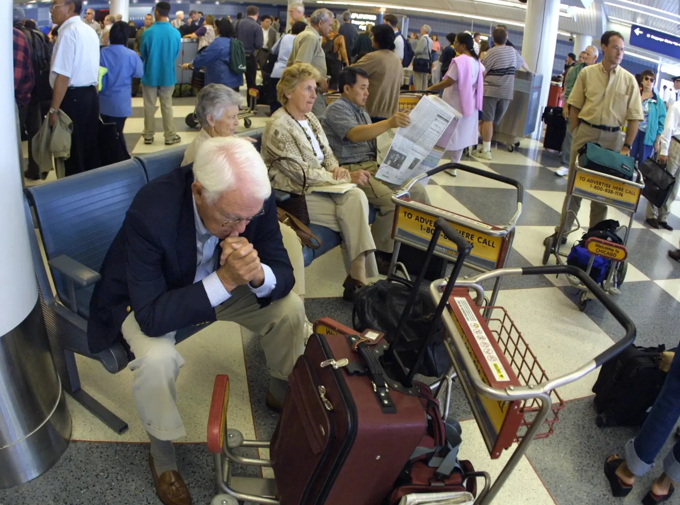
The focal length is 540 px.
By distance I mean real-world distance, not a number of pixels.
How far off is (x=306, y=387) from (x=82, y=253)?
1.14 metres

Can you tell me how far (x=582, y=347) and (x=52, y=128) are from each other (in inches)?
144

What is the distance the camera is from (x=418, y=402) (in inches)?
54.1

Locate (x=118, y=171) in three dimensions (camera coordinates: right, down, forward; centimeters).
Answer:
(-93, -34, 225)

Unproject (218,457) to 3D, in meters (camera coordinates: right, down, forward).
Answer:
(-0.37, 0.62, 1.63)

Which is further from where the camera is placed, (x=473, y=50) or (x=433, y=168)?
(x=473, y=50)

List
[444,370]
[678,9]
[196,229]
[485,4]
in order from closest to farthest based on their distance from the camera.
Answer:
[196,229] < [444,370] < [678,9] < [485,4]

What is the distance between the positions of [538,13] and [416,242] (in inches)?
270

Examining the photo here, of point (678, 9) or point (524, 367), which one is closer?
point (524, 367)

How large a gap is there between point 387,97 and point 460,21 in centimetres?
2601

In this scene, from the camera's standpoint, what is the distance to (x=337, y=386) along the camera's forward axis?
54.6 inches

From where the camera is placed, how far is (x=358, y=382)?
55.4 inches

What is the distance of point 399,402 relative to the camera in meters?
1.36

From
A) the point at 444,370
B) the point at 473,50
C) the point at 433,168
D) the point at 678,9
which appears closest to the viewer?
the point at 444,370

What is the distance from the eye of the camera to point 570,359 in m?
2.73

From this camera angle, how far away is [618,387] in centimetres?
227

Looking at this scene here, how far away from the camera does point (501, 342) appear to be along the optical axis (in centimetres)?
209

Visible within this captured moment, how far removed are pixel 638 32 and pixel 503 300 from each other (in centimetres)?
1881

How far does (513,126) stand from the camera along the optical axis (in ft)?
23.4

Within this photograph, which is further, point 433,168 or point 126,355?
point 433,168

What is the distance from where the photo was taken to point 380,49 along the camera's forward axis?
4.54 meters

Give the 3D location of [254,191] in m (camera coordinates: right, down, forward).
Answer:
(-0.25, -0.18, 1.60)

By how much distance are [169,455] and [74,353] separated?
2.45 ft
